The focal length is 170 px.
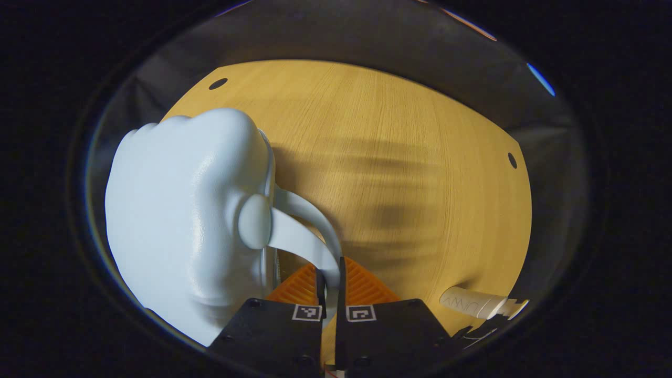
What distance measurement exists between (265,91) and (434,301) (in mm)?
573

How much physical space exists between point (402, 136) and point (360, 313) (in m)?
0.29

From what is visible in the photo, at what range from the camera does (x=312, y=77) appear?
12.26 inches

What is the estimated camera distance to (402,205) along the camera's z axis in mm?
227

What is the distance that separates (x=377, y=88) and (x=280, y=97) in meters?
0.21

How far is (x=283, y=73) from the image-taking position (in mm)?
322

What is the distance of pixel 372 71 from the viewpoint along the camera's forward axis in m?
0.33

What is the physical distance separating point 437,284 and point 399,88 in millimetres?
465

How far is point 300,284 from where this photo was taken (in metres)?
0.10

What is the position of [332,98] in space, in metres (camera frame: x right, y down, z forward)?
(-0.004, -0.209, 0.285)

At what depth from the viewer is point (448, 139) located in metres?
0.27

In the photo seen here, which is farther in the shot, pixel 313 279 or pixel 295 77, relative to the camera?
pixel 295 77

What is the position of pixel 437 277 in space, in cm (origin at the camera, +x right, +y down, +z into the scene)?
(16.0, 15.4, 19.4)

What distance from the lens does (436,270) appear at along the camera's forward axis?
19.9cm

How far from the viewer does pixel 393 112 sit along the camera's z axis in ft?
0.92

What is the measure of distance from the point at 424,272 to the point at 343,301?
0.19m

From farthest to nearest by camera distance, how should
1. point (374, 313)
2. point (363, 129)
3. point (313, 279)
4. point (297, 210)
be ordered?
point (363, 129)
point (297, 210)
point (313, 279)
point (374, 313)

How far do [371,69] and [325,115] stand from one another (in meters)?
0.26

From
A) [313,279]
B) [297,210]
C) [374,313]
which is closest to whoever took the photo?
[374,313]

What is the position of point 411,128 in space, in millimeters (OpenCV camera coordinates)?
(144, -134, 270)

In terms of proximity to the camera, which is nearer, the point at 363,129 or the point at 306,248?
the point at 306,248

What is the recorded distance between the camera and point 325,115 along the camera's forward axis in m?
0.27

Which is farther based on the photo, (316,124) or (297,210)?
(316,124)
